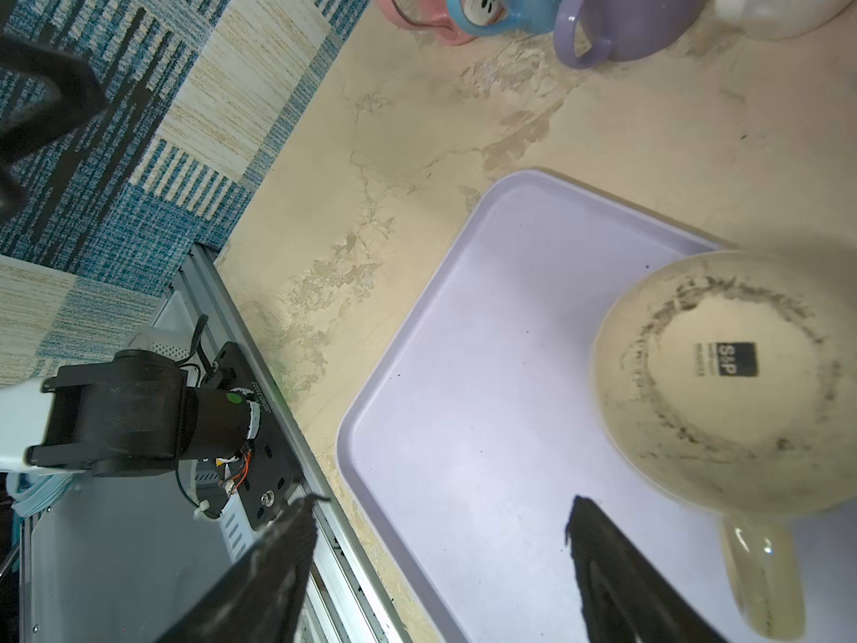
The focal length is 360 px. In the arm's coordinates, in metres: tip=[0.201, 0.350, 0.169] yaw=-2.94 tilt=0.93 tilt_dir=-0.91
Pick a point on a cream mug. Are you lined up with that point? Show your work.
Cream mug: pixel (750, 371)
Spot straight below the gripper: (565, 481)
Error right in the picture: about 0.083 m
Error up in the picture: about 0.039 m
Picture right, in the arm's axes = (cos(yaw), sin(yaw)) = (cos(-2.94), sin(-2.94)) = (-0.980, -0.200)
Picture up, in the arm's axes = (-sin(yaw), cos(yaw)) = (0.200, -0.980)
Move = error right * picture right + error up * picture up = 0.083 * (-0.980, -0.200) + 0.039 * (0.200, -0.980) = (-0.074, -0.055) m
New position = tip + move = (0.201, 0.350) + (-0.074, -0.055) = (0.127, 0.295) m
Distance to move = sqrt((-0.074)^2 + (-0.055)^2) = 0.092 m
Lined up (within 0.02 m)? 0.092 >= 0.02, so no
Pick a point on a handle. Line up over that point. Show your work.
Handle: pixel (757, 541)
Spot straight below the gripper: (565, 481)
Error right in the picture: about 0.077 m
Error up in the picture: about -0.012 m
Picture right, in the arm's axes = (cos(yaw), sin(yaw)) = (cos(-2.94), sin(-2.94)) = (-0.980, -0.200)
Picture up, in the arm's axes = (-sin(yaw), cos(yaw)) = (0.200, -0.980)
Move = error right * picture right + error up * picture up = 0.077 * (-0.980, -0.200) + (-0.012) * (0.200, -0.980) = (-0.078, -0.004) m
New position = tip + move = (0.201, 0.350) + (-0.078, -0.004) = (0.123, 0.346) m
Distance to move = sqrt((-0.078)^2 + (-0.004)^2) = 0.078 m
Lined up before the move (within 0.02 m)? 0.078 >= 0.02, so no
